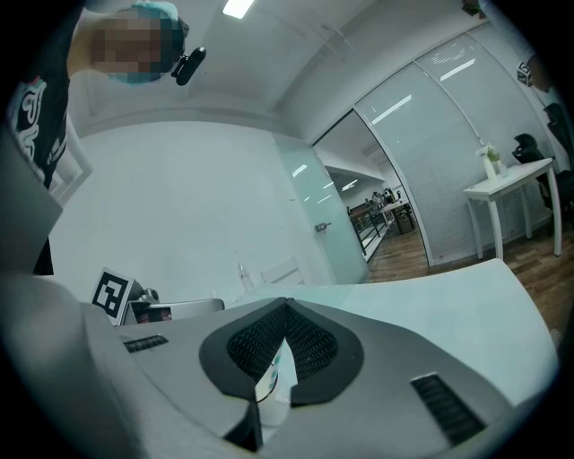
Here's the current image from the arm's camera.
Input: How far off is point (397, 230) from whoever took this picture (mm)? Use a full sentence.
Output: The distance from the camera to point (397, 230) is 3229 mm.
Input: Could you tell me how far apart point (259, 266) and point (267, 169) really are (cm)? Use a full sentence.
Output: In the real scene, point (259, 266) and point (267, 169) are separated by 99.7 cm, point to point.
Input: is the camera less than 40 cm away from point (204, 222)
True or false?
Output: False.
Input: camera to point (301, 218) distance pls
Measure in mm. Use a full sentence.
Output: The depth of point (301, 218) is 1442 mm.
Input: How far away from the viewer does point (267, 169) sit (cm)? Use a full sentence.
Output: In this image, the depth of point (267, 169) is roughly 138.2 cm.
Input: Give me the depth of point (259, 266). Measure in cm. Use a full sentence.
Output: In camera coordinates, point (259, 266) has a depth of 102.0 cm.
